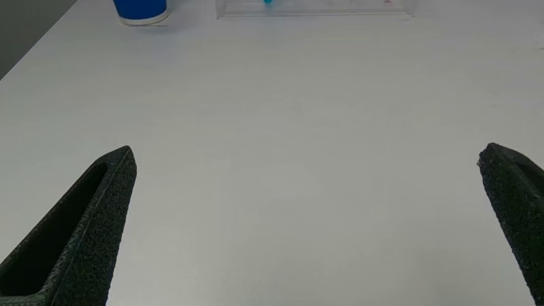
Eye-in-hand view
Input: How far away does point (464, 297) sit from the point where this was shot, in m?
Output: Approx. 0.235 m
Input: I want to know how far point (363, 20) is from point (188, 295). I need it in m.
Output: Approx. 0.395 m
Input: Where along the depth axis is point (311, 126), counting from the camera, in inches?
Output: Approx. 14.3 in
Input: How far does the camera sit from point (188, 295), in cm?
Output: Approx. 24.4 cm
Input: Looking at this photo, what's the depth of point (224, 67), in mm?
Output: Approx. 444 mm
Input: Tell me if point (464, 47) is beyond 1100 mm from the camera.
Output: Nope
